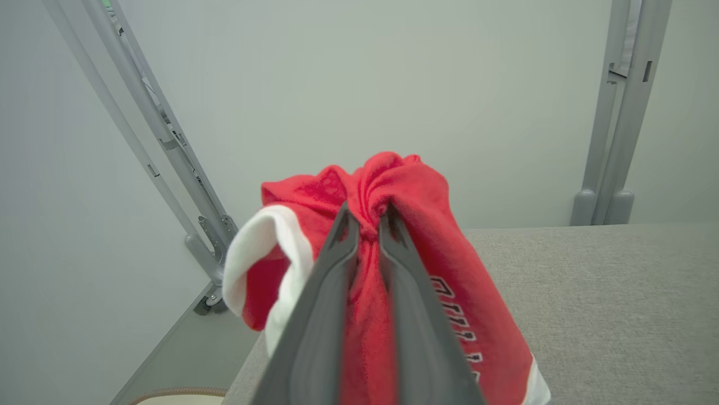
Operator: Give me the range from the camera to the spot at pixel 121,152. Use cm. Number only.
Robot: 63.1
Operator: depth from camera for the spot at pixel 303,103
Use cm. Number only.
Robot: 63.8
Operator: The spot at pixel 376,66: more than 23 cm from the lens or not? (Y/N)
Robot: Y
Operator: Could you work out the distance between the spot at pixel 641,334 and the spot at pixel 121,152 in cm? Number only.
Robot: 92.6
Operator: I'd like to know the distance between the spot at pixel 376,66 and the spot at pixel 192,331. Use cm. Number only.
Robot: 89.8
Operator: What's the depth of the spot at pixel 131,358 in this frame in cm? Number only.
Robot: 61.4
